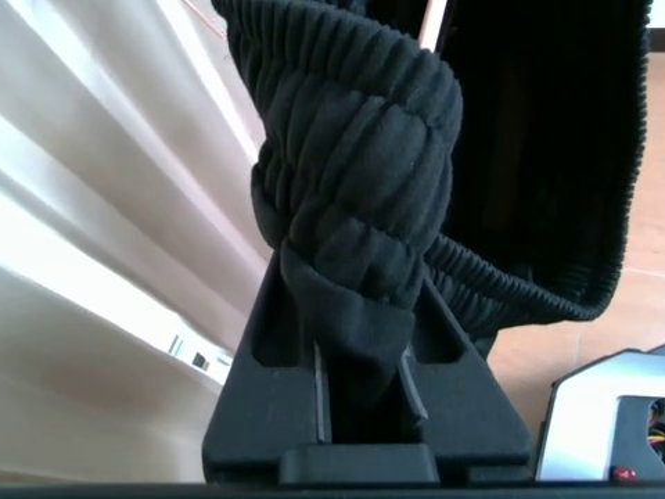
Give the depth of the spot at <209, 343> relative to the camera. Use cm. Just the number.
104.9
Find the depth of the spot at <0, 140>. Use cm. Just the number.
56.9
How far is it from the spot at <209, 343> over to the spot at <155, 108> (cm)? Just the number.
54.2
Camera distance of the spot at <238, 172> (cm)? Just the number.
102.3
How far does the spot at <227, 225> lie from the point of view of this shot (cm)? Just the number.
104.6
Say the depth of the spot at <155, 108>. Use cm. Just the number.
77.9
